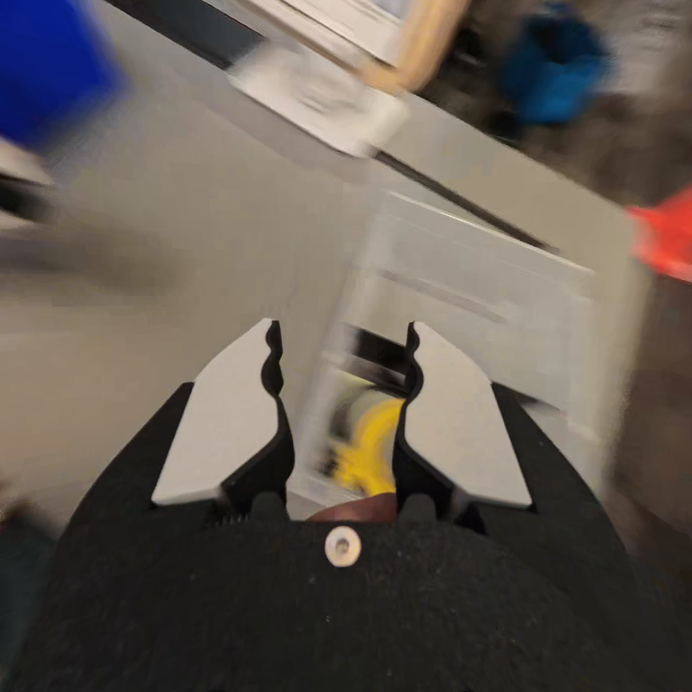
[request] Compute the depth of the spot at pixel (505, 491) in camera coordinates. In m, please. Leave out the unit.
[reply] 0.062
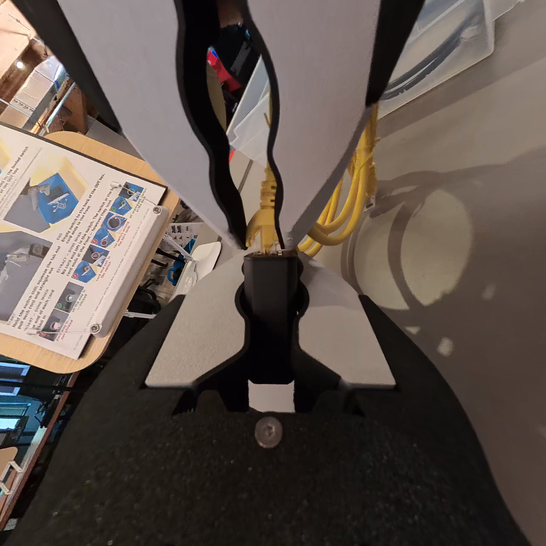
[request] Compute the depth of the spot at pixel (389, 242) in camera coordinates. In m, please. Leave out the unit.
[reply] 0.184
